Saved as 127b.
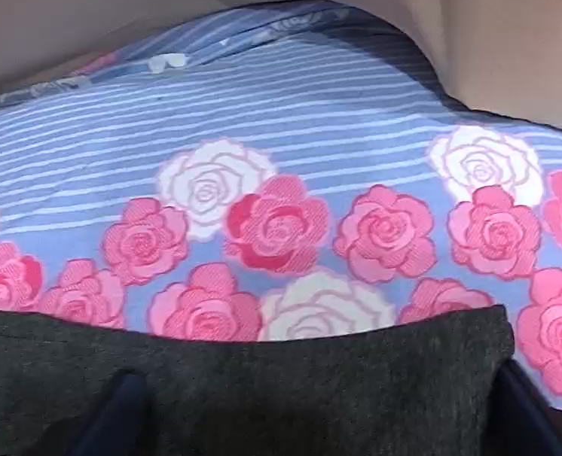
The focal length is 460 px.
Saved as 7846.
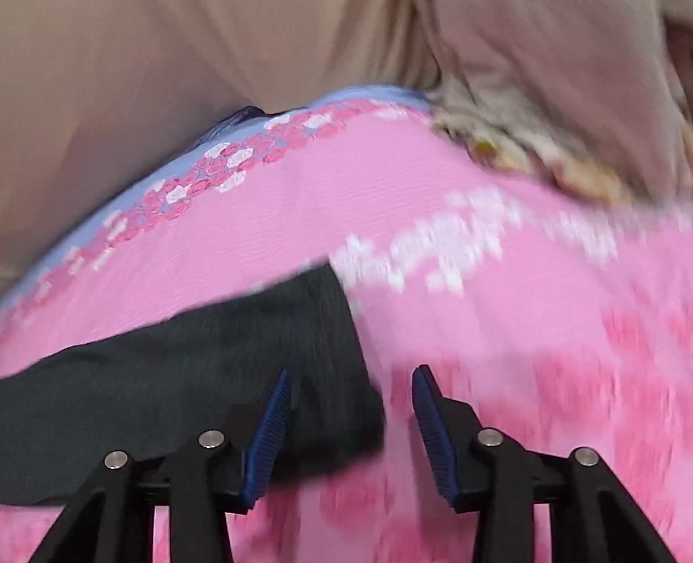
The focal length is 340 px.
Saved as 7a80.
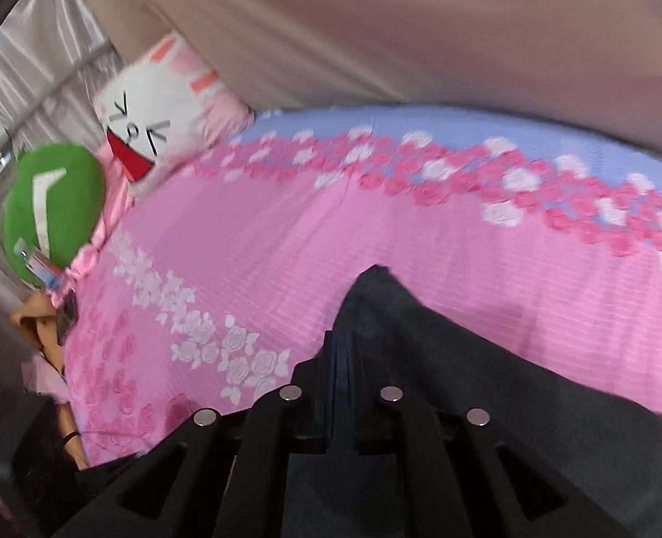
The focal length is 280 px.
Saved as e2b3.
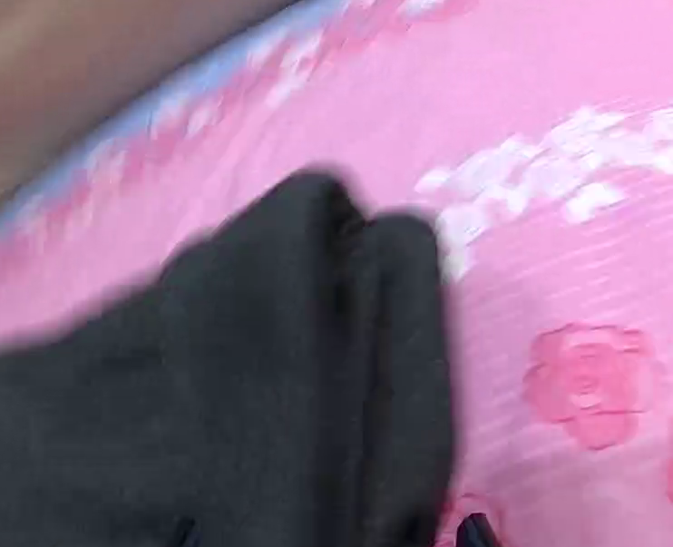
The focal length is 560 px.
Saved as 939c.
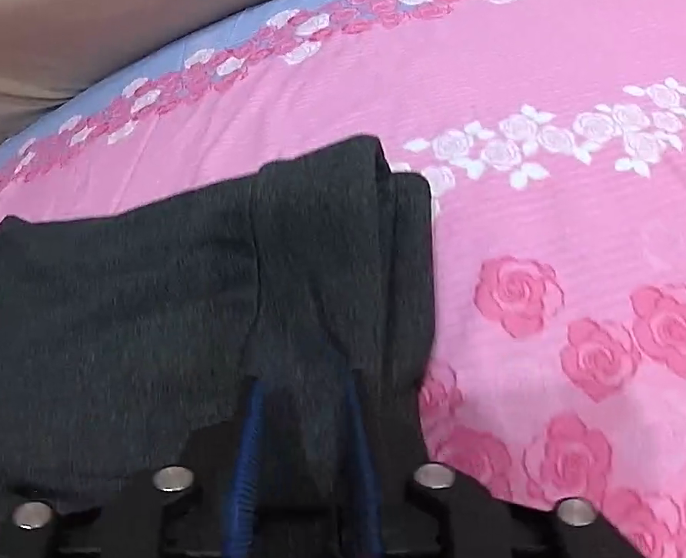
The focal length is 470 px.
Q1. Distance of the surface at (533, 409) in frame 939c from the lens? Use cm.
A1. 16.1 cm

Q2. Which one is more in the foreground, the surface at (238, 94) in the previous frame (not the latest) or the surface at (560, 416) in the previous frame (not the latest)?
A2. The surface at (560, 416) in the previous frame (not the latest)

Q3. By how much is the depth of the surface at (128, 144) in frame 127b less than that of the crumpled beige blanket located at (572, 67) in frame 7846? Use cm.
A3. 4.4 cm

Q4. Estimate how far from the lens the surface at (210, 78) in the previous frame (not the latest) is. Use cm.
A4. 51.4 cm

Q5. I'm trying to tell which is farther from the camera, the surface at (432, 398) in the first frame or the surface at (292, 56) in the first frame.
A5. The surface at (292, 56) in the first frame

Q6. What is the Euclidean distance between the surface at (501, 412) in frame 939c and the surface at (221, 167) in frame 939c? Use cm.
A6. 26.5 cm

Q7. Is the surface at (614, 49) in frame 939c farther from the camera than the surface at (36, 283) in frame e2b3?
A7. Nope

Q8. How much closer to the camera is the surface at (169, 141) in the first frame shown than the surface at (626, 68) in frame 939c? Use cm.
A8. 10.2 cm

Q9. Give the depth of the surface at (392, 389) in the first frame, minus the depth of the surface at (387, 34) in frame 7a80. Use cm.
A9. -21.8 cm

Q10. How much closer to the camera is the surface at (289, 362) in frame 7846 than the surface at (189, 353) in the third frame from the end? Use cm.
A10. 8.3 cm

